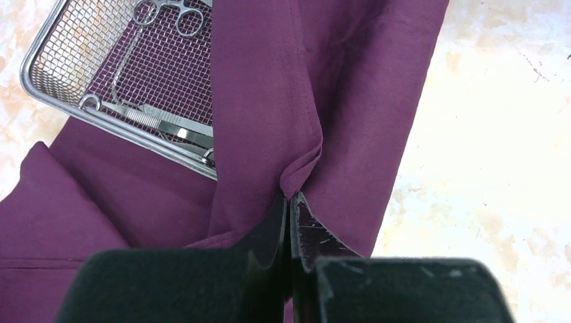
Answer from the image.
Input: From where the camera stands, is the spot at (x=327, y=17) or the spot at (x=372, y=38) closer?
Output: The spot at (x=372, y=38)
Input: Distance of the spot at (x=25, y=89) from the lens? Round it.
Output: 0.22 m
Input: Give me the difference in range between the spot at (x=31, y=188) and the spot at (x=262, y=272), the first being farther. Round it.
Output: 0.24 m
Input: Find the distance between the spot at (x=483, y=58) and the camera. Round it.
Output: 0.27 m
